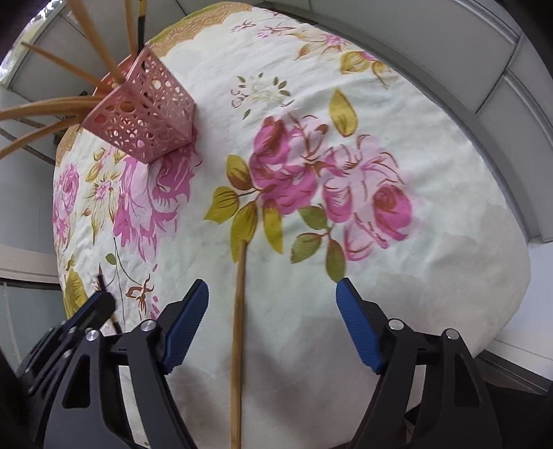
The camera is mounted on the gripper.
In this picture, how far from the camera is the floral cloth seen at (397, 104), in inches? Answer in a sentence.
Seen from the camera, the floral cloth seen at (397, 104) lies at a depth of 5.6 inches.
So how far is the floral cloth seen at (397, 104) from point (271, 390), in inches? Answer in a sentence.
The Euclidean distance from the floral cloth seen at (397, 104) to point (271, 390) measures 10.3 inches.
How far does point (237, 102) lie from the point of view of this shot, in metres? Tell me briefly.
Point (237, 102) is at a depth of 0.186 metres.
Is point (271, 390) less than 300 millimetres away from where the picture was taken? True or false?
True.
